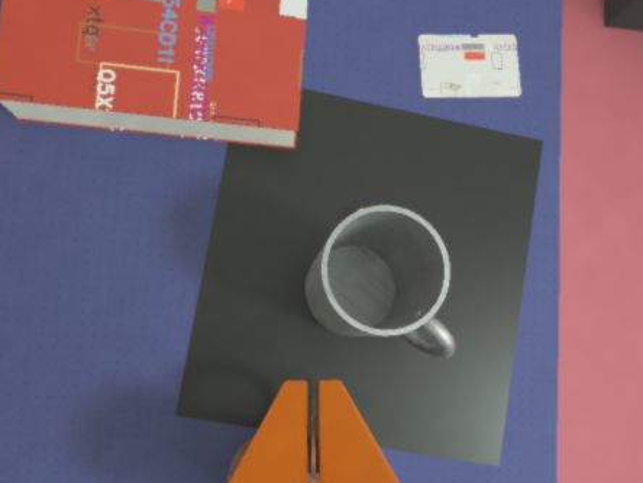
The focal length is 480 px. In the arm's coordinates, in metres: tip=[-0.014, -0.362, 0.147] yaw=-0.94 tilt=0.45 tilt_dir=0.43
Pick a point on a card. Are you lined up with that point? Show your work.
Card: pixel (469, 65)
Where the gripper would land: (283, 357)
Gap right in the image ≈ 0.160 m
Gap up in the image ≈ 0.244 m
Image right, in the arm's axes = (cos(yaw), sin(yaw)) = (cos(-0.94), sin(-0.94)) = (0.590, -0.808)
Image up, in the arm's axes = (-sin(yaw), cos(yaw)) = (0.808, 0.590)
Move = gap right · image right + gap up · image up = 0.160 · (0.590, -0.808) + 0.244 · (0.808, 0.590) = (0.292, 0.015) m
Goal = tip + move = (-0.014, -0.362) + (0.292, 0.015) = (0.278, -0.347) m
Distance to move = √(0.292² + 0.015²) = 0.292 m
Lined up (within 0.02 m)? 0.292 ≥ 0.02, so no
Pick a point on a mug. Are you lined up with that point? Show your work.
Mug: pixel (383, 279)
Where the gripper would land: (283, 357)
Gap right in the image ≈ 0.080 m
Gap up in the image ≈ 0.062 m
Image right, in the arm's axes = (cos(yaw), sin(yaw)) = (cos(-0.94), sin(-0.94)) = (0.590, -0.808)
Image up, in the arm's axes = (-sin(yaw), cos(yaw)) = (0.808, 0.590)
Move = gap right · image right + gap up · image up = 0.080 · (0.590, -0.808) + 0.062 · (0.808, 0.590) = (0.097, -0.028) m
Goal = tip + move = (-0.014, -0.362) + (0.097, -0.028) = (0.083, -0.390) m
Distance to move = √(0.097² + (-0.028)²) = 0.101 m
Lined up (within 0.02 m)? 0.101 ≥ 0.02, so no
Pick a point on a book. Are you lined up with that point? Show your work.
Book: pixel (155, 44)
Where the gripper would land: (283, 357)
Gap right in the image ≈ -0.092 m
Gap up in the image ≈ 0.228 m
Image right, in the arm's axes = (cos(yaw), sin(yaw)) = (cos(-0.94), sin(-0.94)) = (0.590, -0.808)
Image up, in the arm's axes = (-sin(yaw), cos(yaw)) = (0.808, 0.590)
Move = gap right · image right + gap up · image up = -0.092 · (0.590, -0.808) + 0.228 · (0.808, 0.590) = (0.130, 0.209) m
Goal = tip + move = (-0.014, -0.362) + (0.130, 0.209) = (0.116, -0.153) m
Distance to move = √(0.130² + 0.209²) = 0.246 m
Lined up (within 0.02 m)? 0.246 ≥ 0.02, so no
